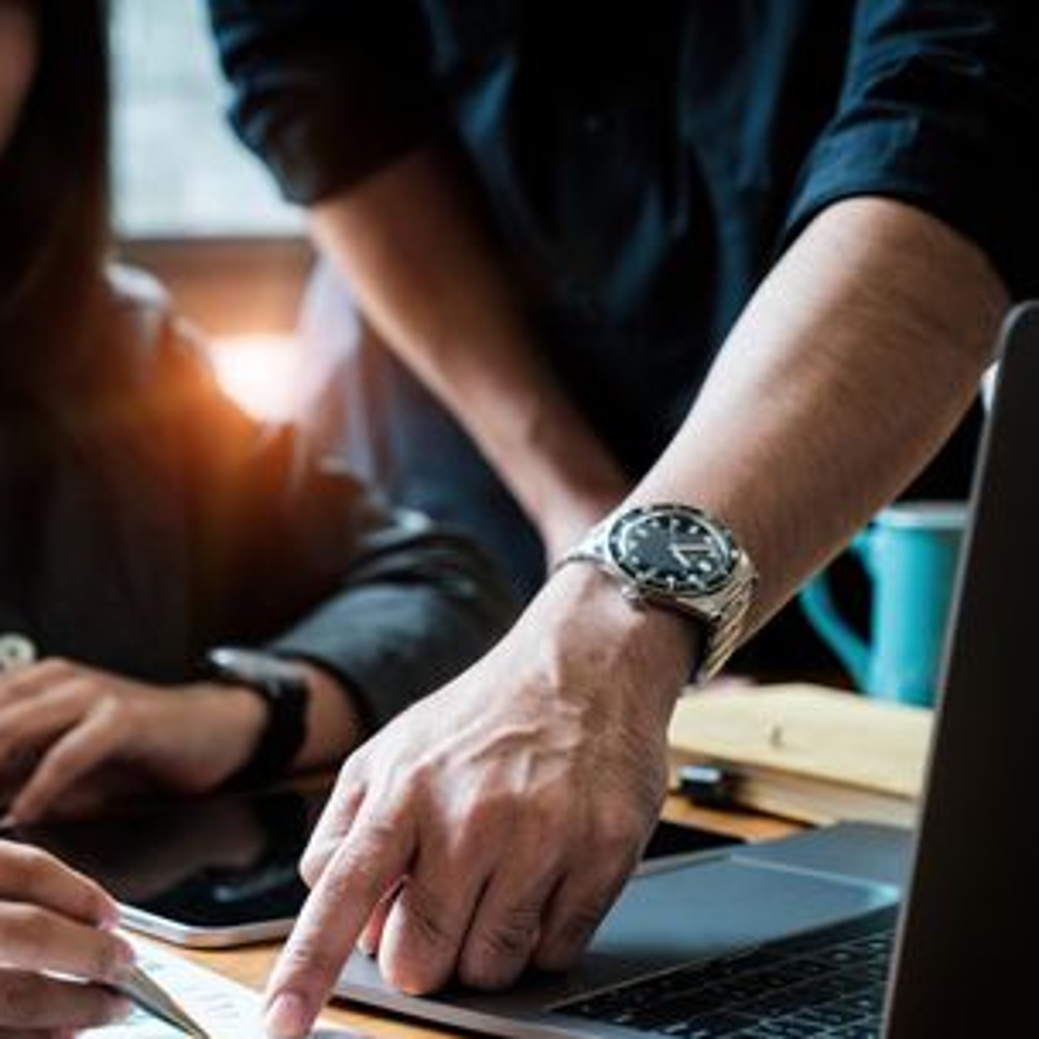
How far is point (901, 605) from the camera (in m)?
1.375
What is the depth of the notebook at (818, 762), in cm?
122.8
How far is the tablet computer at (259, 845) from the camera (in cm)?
107.5
